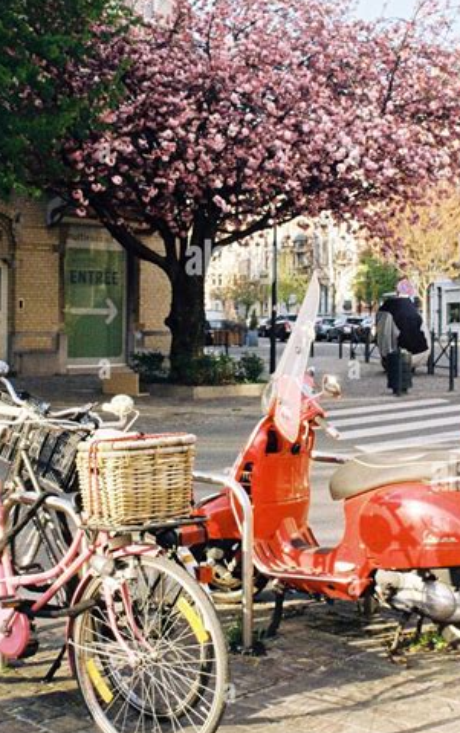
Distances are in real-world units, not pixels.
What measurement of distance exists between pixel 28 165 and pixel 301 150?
15.1ft

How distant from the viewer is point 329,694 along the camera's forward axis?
193 inches

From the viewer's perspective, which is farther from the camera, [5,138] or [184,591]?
[5,138]

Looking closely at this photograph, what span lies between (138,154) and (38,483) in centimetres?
1465

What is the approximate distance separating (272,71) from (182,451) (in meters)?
15.8

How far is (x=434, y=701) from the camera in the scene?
482 cm

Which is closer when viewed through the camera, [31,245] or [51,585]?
[51,585]

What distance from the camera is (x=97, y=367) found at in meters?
25.9

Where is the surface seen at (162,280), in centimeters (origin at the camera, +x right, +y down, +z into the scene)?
(-163, -209, 2714)

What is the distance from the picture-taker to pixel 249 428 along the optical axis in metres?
15.8

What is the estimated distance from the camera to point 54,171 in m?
17.2

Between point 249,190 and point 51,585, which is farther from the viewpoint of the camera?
point 249,190

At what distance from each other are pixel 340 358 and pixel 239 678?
30.4 meters

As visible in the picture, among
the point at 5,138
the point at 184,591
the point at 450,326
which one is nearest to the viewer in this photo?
the point at 184,591

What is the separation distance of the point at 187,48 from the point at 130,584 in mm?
16209

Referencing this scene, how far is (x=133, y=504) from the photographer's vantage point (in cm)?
413

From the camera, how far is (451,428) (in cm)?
1609

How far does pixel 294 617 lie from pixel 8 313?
61.6 feet

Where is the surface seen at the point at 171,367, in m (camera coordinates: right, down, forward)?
(-1.08, 0.01, 20.97)

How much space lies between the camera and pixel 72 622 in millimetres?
4322

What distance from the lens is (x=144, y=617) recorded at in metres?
4.19

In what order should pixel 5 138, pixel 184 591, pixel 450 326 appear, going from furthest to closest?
pixel 450 326 > pixel 5 138 > pixel 184 591

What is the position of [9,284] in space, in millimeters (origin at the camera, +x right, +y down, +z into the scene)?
(-4697, -1746, 23911)
